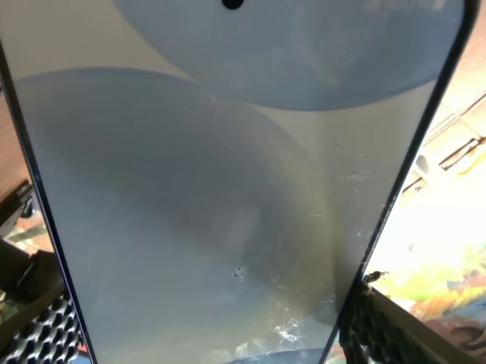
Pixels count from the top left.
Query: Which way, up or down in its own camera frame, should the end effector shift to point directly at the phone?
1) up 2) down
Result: 1
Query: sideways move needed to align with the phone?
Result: 0.005 metres right.
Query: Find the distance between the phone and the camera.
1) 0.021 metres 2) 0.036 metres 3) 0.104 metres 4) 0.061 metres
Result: 4
